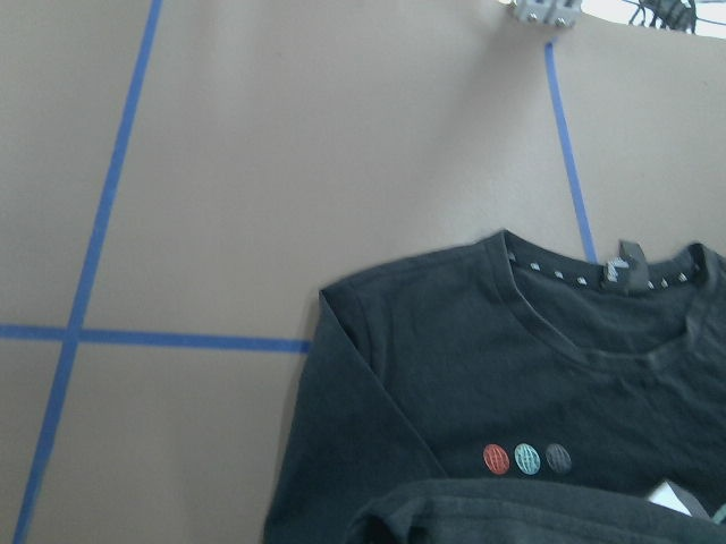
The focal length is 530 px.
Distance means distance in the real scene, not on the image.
The point at 191,494 and the point at 103,256 sit about 18.4 cm from each other.
Along the camera's viewing axis, the point at 191,494 is 33.2 cm out.
Looking at the point at 402,180 and the point at 103,256, the camera sits closer to the point at 103,256.
Comparing how far the point at 182,359 and the point at 365,180 are from the camera, the farther is the point at 365,180.
